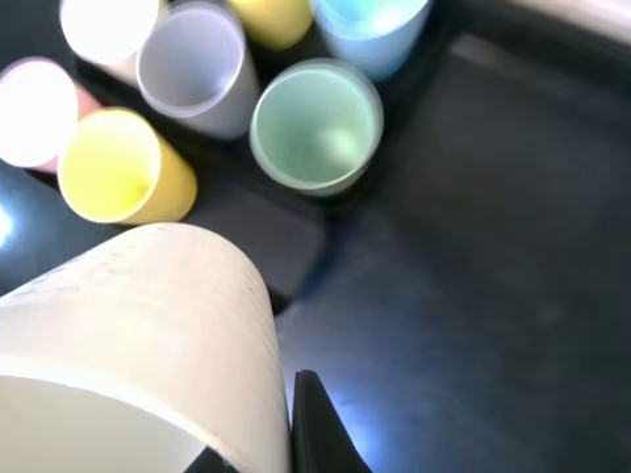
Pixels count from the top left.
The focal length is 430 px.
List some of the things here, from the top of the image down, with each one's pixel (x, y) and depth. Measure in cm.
1. blue cup: [376, 37], 25.9 cm
2. gray cup: [196, 70], 31.2 cm
3. green cup: [317, 128], 30.8 cm
4. yellow cup: [117, 168], 31.0 cm
5. black tray: [287, 233], 33.5 cm

